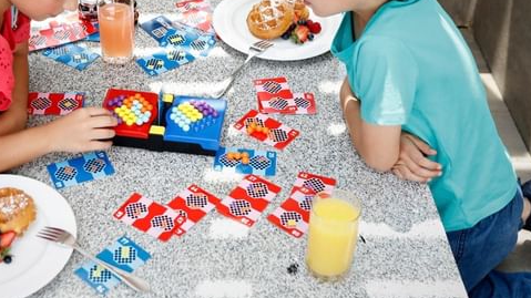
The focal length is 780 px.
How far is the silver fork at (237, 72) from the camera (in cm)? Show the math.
Endpoints: (267, 40), (215, 96)
Real span ≈ 15.3 cm
Span in pixels = √((267 − 215)² + (96 − 40)²) = 76 px
Distance from the camera = focal length × real span ÷ span in pixels = 780 × 15.3 ÷ 76 = 157.0 cm
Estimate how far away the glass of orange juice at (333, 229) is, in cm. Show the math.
Endpoints: (337, 191), (327, 280)
Real span ≈ 12.5 cm
Span in pixels = √((337 − 327)² + (280 − 191)²) = 90 px
Distance from the camera = focal length × real span ÷ span in pixels = 780 × 12.5 ÷ 90 = 108.3 cm
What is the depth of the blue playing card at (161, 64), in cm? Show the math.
Endpoints: (141, 68), (190, 52)
Real span ≈ 10.4 cm
Span in pixels = √((190 − 141)² + (68 − 52)²) = 52 px
Distance from the camera = focal length × real span ÷ span in pixels = 780 × 10.4 ÷ 52 = 156.0 cm
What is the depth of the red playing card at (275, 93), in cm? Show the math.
Endpoints: (255, 94), (292, 94)
Real span ≈ 7.0 cm
Span in pixels = 292 − 255 = 37 px
Distance from the camera = focal length × real span ÷ span in pixels = 780 × 7.0 ÷ 37 = 147.6 cm
